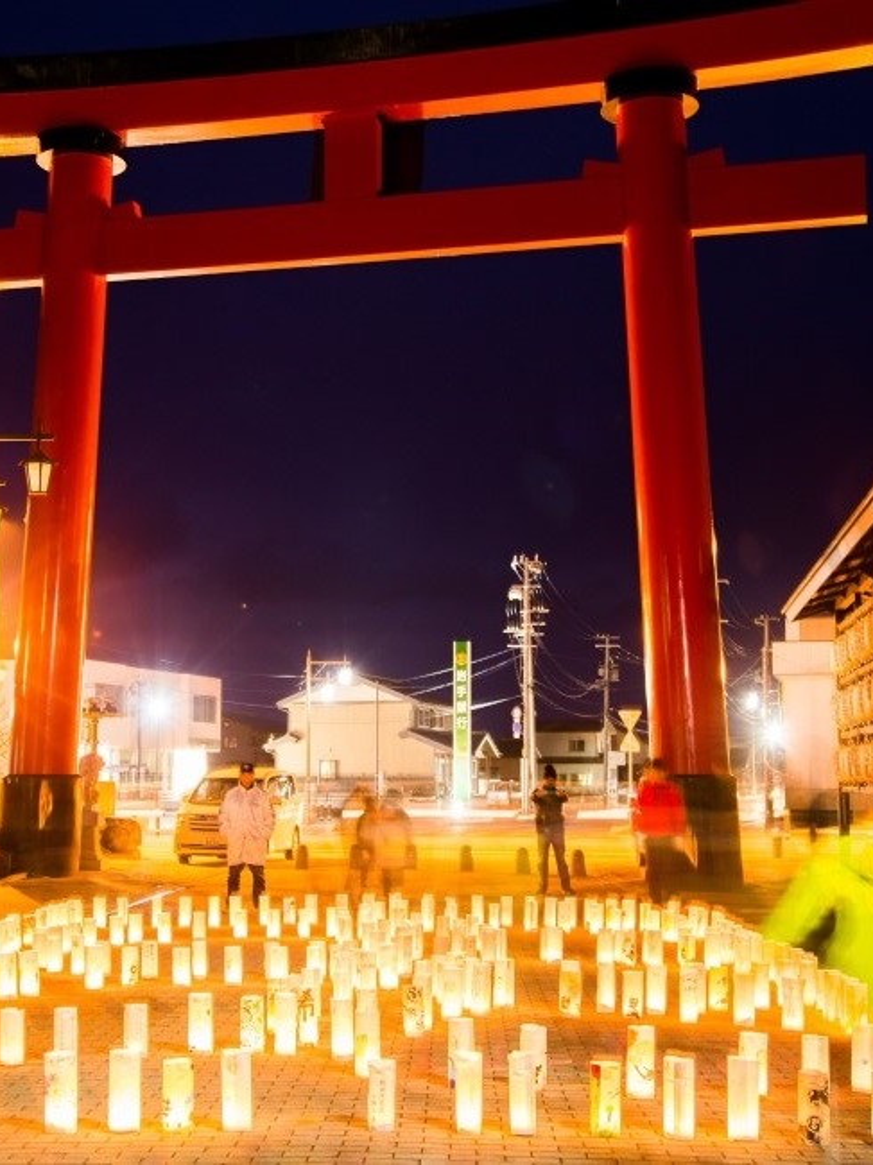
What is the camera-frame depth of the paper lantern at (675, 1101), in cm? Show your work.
Edge pixels: (678, 1051), (677, 1139)
Real span parallel to the image plane ≈ 37.0 cm
Apparent span = √((678 − 677)² + (1139 − 1051)²) = 88 px
Focal length ≈ 1590 px
Distance from the camera = focal length × real span / apparent span = 1590 × 37.0 / 88 = 668.5 cm
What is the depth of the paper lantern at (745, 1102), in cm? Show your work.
Edge pixels: (744, 1055), (743, 1140)
Real span parallel to the image plane ≈ 35.6 cm
Apparent span = √((744 − 743)² + (1140 − 1055)²) = 85 px
Distance from the camera = focal length × real span / apparent span = 1590 × 35.6 / 85 = 665.9 cm
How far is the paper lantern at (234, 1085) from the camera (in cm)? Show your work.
Edge pixels: (236, 1048), (236, 1131)
Real span parallel to the image plane ≈ 35.3 cm
Apparent span = 1131 − 1048 = 83 px
Distance from the camera = focal length × real span / apparent span = 1590 × 35.3 / 83 = 676.2 cm
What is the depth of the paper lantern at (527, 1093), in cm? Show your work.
Edge pixels: (525, 1051), (523, 1135)
Real span parallel to the image plane ≈ 35.4 cm
Apparent span = √((525 − 523)² + (1135 − 1051)²) = 84 px
Distance from the camera = focal length × real span / apparent span = 1590 × 35.4 / 84 = 670.1 cm
